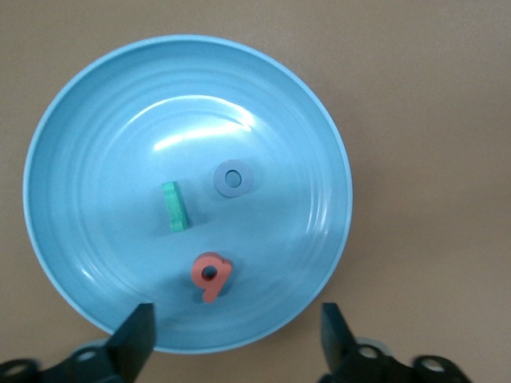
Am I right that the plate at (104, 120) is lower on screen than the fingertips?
No.
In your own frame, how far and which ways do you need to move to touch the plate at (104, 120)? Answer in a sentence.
Head 8.4cm to the left, 10.6cm up and 3.4cm forward.
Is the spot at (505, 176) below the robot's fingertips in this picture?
No.
